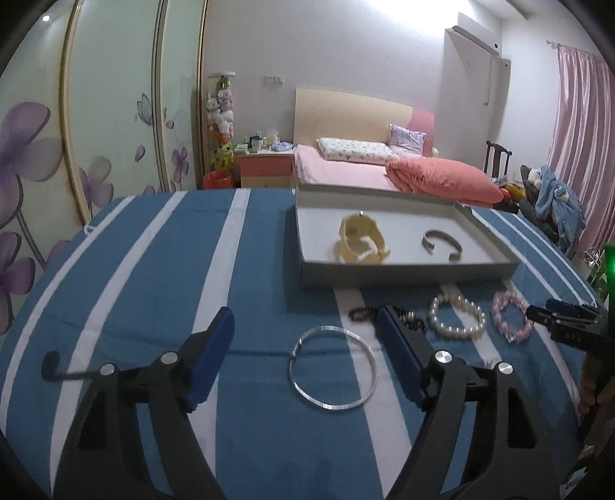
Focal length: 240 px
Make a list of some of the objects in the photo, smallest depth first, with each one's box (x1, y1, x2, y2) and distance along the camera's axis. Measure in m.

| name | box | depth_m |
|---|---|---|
| dark beaded bracelet | [349, 306, 427, 333] | 0.209 |
| white pearl bracelet | [429, 294, 486, 340] | 0.223 |
| yellow watch | [339, 211, 391, 264] | 0.296 |
| silver bangle | [422, 229, 463, 262] | 0.309 |
| gray shallow box | [296, 184, 519, 287] | 0.378 |
| white patterned pillow | [317, 138, 399, 165] | 1.734 |
| red nightstand | [235, 150, 294, 188] | 1.876 |
| white patterned pillow | [389, 124, 426, 156] | 1.994 |

